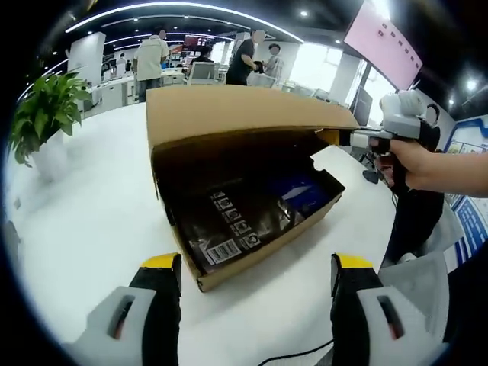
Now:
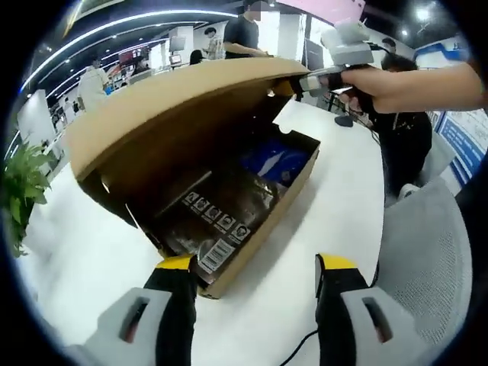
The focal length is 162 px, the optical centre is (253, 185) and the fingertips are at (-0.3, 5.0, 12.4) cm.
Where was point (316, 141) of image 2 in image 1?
[342, 186]
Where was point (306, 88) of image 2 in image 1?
[354, 144]
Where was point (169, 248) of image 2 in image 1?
[181, 229]
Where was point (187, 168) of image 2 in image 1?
[222, 168]
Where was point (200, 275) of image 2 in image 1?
[202, 263]
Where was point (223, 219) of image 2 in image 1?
[240, 223]
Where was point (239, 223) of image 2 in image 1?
[252, 231]
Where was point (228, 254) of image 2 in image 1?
[234, 254]
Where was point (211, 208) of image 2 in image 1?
[232, 210]
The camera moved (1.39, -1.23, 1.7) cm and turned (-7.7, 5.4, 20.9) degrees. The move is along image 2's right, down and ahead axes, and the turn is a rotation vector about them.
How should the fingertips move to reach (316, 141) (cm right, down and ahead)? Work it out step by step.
In image 1: (342, 186)
Lens distortion: too large to triangulate
Depth ~ 27.0 cm
Right of the camera ~ 11.5 cm
Down from the camera ~ -8.0 cm
Offset = (right, down, depth) - fingertips = (11.5, -8.0, 27.0) - (-0.3, 5.0, 12.4) = (11.8, -13.0, 14.6) cm
Between the fingers? no
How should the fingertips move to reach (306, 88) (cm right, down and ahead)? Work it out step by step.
In image 1: (354, 144)
Lens distortion: too large to triangulate
Depth ~ 19.4 cm
Right of the camera ~ 7.8 cm
Down from the camera ~ -14.2 cm
Offset = (right, down, depth) - fingertips = (7.8, -14.2, 19.4) - (-0.3, 5.0, 12.4) = (8.1, -19.2, 7.0) cm
Between the fingers? no
